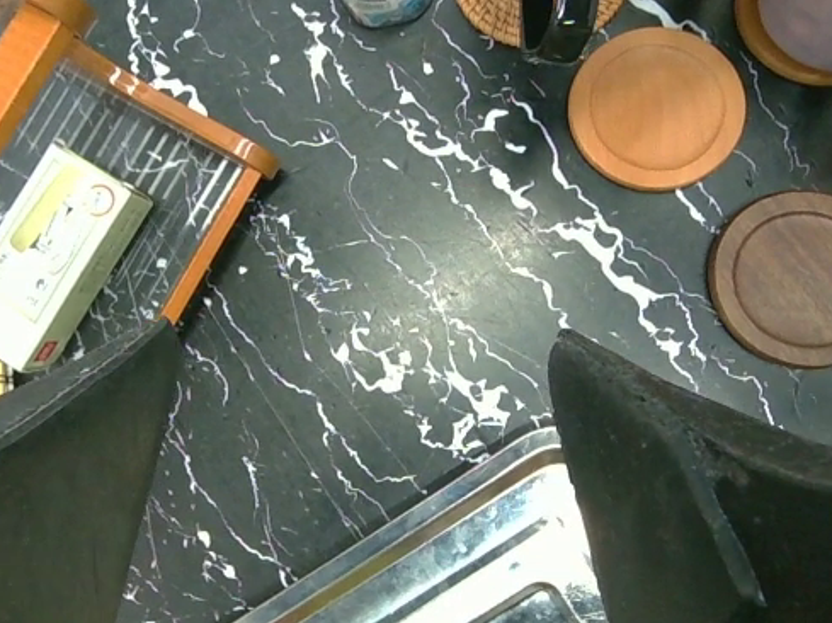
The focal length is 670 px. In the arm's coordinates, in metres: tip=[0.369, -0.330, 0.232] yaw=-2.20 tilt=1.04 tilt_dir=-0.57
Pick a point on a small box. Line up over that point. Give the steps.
Small box: at (75, 218)
Spot straight below the gripper: (410, 359)
Gap right in the image: about -0.172 m
Gap up in the image: about 0.071 m
Image right, in the arm's axes = (cos(yaw), sin(yaw)) = (cos(-2.20), sin(-2.20)) = (-0.589, -0.808)
Image up, in the arm's axes = (-sin(yaw), cos(yaw)) = (0.808, -0.589)
Move = gap right * image right + gap up * image up = -0.172 * (-0.589, -0.808) + 0.071 * (0.808, -0.589) = (0.159, 0.097) m
Goal = tip + move = (0.369, -0.330) + (0.159, 0.097) = (0.528, -0.233) m
Length of the move = sqrt(0.159^2 + 0.097^2) = 0.186 m
Lined up before moving (within 0.02 m)? 0.186 >= 0.02, so no
